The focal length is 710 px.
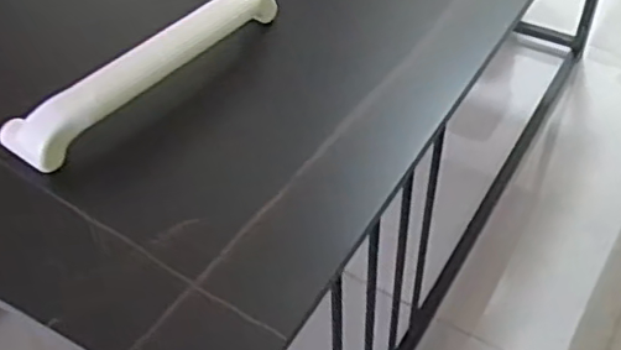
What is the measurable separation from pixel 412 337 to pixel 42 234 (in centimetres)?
54.6

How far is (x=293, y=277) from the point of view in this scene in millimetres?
597

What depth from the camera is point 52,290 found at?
1.764 ft

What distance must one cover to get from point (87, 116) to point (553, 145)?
89.4cm

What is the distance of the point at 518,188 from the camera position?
3.835 feet

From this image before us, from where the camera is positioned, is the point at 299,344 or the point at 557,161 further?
the point at 557,161

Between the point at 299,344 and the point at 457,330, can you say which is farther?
the point at 457,330

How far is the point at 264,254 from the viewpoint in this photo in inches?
22.69

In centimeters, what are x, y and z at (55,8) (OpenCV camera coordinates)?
(-31.8, -20.8, 90.1)

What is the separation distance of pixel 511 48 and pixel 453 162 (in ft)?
1.093

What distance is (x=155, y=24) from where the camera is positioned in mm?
976

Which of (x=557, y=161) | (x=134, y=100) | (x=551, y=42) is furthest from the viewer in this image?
(x=551, y=42)

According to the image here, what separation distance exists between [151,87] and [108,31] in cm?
34.6

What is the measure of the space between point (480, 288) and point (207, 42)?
0.557 metres

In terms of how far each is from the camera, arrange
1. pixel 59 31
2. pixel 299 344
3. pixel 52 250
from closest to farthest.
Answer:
pixel 52 250
pixel 299 344
pixel 59 31

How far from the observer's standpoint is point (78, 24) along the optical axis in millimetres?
925

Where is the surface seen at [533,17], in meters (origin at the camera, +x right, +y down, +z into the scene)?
(0.491, -0.345, 1.548)

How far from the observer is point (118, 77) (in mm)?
617

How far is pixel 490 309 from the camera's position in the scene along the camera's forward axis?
38.88 inches

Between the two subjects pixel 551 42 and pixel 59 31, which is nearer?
pixel 59 31

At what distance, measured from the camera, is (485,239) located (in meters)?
1.082

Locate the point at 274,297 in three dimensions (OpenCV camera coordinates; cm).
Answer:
(-2.9, 9.8, 57.2)

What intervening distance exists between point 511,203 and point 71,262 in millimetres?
779
